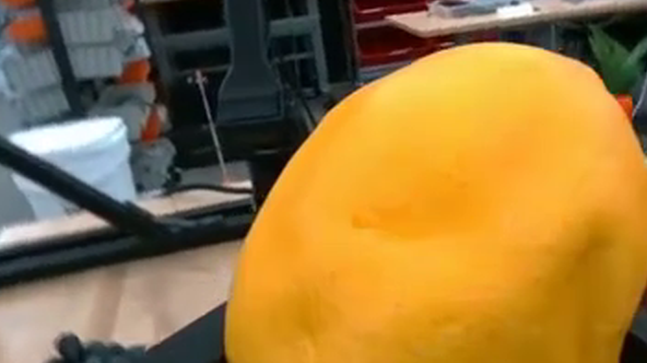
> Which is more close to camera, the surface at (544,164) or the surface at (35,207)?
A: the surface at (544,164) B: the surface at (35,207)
A
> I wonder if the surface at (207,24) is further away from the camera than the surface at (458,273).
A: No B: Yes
B
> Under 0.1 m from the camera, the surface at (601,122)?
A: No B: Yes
B
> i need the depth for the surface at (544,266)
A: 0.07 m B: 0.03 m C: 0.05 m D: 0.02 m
A
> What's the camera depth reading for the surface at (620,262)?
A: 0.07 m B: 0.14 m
A
